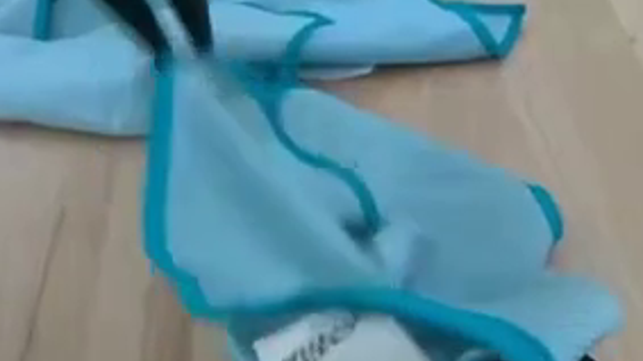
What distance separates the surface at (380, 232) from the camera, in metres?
0.314 metres
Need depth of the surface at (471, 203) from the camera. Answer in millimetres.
317 millimetres
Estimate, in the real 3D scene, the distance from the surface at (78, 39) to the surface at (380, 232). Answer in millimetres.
259 millimetres
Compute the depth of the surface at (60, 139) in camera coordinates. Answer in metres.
0.436 metres
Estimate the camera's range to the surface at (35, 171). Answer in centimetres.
42.1 centimetres
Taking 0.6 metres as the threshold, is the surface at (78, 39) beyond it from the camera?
No
